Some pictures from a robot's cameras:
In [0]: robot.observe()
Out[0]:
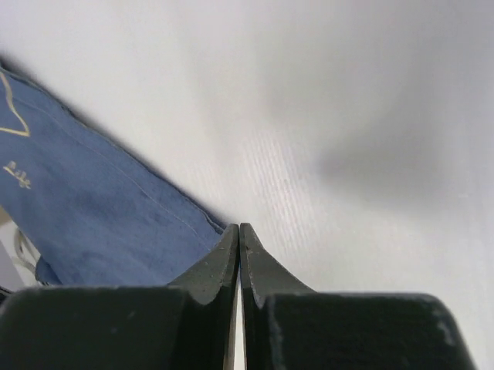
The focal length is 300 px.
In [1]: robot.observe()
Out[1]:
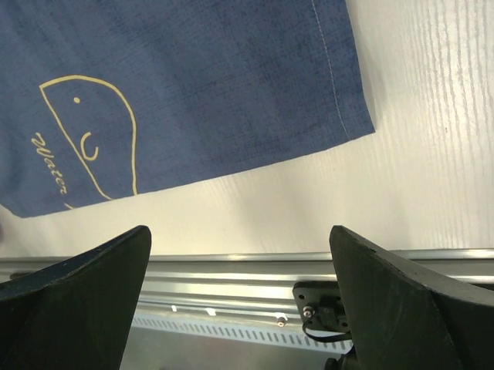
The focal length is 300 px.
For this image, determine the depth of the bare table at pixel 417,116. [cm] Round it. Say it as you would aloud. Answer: Twenty-two centimetres.
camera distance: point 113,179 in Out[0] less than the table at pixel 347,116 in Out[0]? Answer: No.
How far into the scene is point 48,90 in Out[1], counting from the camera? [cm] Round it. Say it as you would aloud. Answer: Thirty-three centimetres.
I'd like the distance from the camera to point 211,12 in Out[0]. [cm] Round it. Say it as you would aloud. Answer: Sixteen centimetres.
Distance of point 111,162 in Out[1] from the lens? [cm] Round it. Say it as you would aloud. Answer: Thirty-five centimetres.
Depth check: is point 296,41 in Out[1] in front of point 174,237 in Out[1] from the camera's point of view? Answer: Yes.
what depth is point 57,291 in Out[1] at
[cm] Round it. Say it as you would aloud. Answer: Seven centimetres.
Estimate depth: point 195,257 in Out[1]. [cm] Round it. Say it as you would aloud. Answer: Thirty-nine centimetres.
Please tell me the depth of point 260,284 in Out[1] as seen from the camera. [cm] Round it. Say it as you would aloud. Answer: Thirty-seven centimetres.
